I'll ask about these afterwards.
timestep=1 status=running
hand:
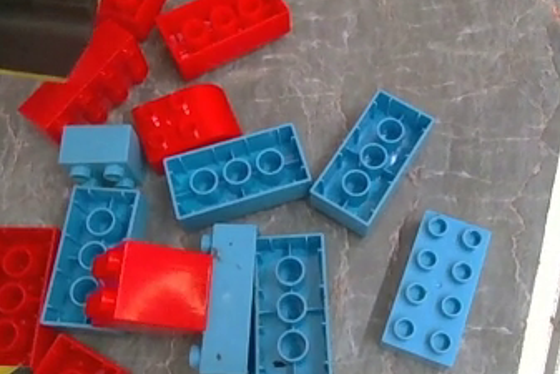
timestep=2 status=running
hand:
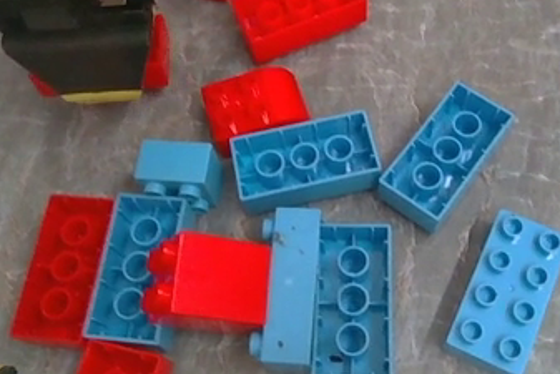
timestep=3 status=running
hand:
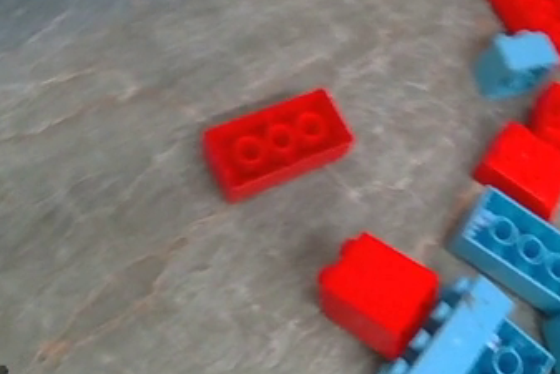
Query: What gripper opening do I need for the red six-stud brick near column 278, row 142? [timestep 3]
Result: The breadth of the red six-stud brick near column 278, row 142 is about 3.6 centimeters.
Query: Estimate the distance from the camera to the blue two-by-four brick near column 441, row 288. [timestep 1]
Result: The camera is separated from the blue two-by-four brick near column 441, row 288 by 28.6 centimeters.
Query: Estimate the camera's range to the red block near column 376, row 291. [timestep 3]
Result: From the lens, the red block near column 376, row 291 is about 26.5 centimeters away.
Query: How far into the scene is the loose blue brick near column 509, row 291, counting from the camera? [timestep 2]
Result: The loose blue brick near column 509, row 291 is at a depth of 26.7 centimeters.
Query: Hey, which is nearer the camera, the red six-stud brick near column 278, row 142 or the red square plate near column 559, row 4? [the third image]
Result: Looking at the red six-stud brick near column 278, row 142 and the red square plate near column 559, row 4, what sits nearer the lens is the red six-stud brick.
